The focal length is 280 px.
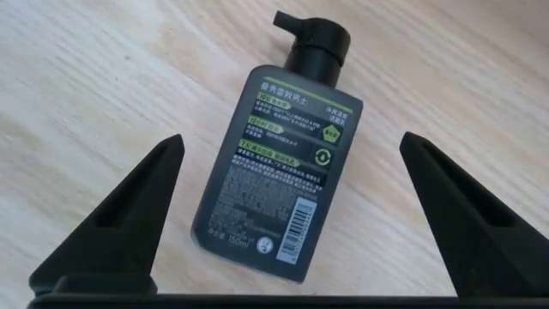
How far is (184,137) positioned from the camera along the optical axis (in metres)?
0.184

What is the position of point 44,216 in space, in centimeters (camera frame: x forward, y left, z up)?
(17.3, 14.3, -3.8)

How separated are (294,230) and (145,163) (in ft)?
0.259

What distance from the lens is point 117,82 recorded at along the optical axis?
182 mm

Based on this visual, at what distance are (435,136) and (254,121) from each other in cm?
13.7

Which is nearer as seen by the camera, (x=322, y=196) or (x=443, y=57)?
(x=322, y=196)

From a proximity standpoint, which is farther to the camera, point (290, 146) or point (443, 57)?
point (443, 57)

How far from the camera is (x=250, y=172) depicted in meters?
0.141

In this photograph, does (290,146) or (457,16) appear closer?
(290,146)

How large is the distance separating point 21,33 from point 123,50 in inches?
2.52

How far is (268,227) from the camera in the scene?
0.139 metres

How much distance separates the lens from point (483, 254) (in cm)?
7.3

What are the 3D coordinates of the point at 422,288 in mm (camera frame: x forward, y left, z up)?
(191, -104, -93)

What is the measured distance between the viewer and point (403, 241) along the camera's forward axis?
191 mm

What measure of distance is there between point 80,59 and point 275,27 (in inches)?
5.19

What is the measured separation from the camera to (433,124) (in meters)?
0.199

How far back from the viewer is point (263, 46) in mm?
193

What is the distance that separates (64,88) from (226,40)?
0.358 ft

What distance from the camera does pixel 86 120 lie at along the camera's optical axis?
0.178 meters

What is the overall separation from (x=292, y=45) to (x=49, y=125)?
0.530 ft

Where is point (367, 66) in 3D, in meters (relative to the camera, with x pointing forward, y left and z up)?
(0.199, -0.069, 0.064)
